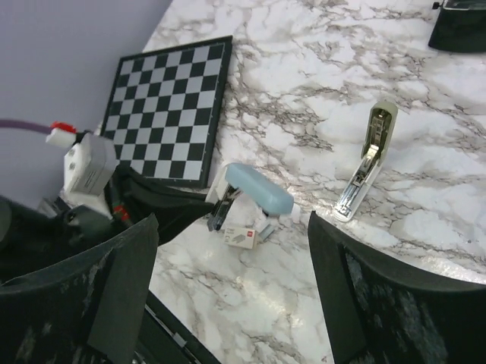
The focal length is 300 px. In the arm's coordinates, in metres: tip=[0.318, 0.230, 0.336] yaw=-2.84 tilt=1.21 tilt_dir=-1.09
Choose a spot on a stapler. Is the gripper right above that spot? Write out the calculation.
Stapler: at (383, 113)
Spot straight below the gripper: (334, 257)
Offset right in the image ≈ 0.087 m
Offset up in the image ≈ 0.156 m
Image right, in the arm's axes = (cos(yaw), sin(yaw)) = (cos(-2.84), sin(-2.84)) = (-0.955, -0.297)
Image up, in the arm's axes = (-sin(yaw), cos(yaw)) = (0.297, -0.955)
Move = offset right × image right + offset up × image up = 0.087 × (-0.955, -0.297) + 0.156 × (0.297, -0.955) = (-0.037, -0.175) m
Goal = tip + move = (0.318, 0.230) + (-0.037, -0.175) = (0.281, 0.055) m
Length of the move = √((-0.037)² + (-0.175)²) = 0.179 m
Lined up (within 0.02 m)? 0.179 ≥ 0.02, so no
